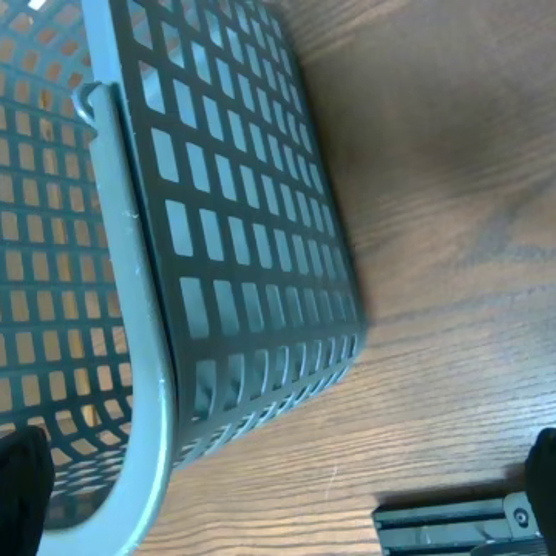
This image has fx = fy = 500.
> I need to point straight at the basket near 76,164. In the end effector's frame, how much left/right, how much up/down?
187 millimetres to the left and 33 millimetres down
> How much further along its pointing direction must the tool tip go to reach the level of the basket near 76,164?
377 millimetres
